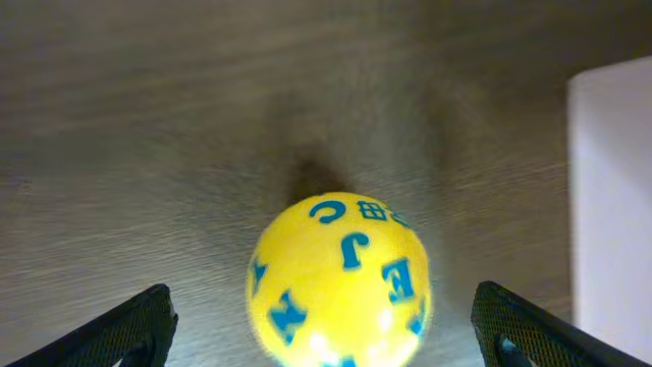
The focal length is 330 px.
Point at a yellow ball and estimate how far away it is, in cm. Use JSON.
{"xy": [340, 295], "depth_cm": 9.0}
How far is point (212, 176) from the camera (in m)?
0.146
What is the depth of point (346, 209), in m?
0.102
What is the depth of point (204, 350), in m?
0.158
